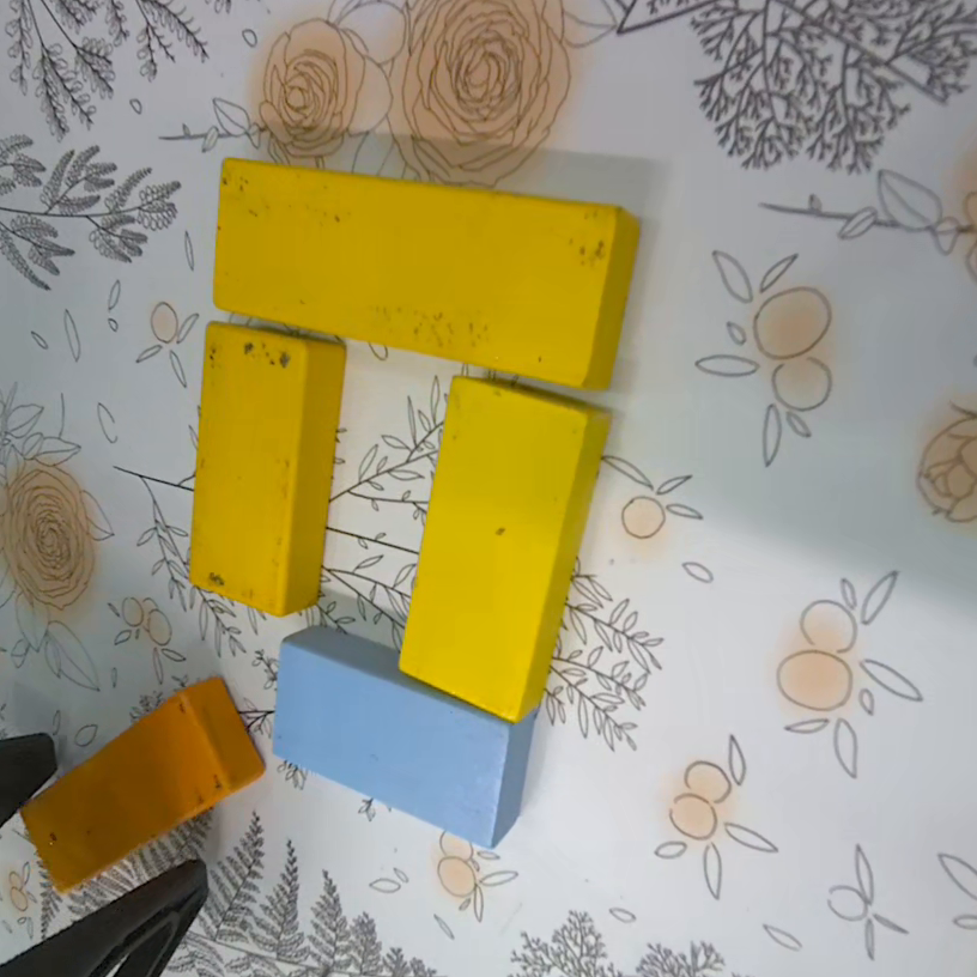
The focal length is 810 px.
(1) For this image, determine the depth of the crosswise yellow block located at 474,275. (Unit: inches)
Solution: The crosswise yellow block located at 474,275 sits about 6.0 inches away.
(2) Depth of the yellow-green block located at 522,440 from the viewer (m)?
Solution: Around 0.154 metres.
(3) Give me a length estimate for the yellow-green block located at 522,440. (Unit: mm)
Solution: around 60 millimetres
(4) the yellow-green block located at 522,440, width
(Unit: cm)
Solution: 3.1 centimetres or so.
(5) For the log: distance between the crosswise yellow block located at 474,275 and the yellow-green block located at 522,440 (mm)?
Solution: I get 30 millimetres.
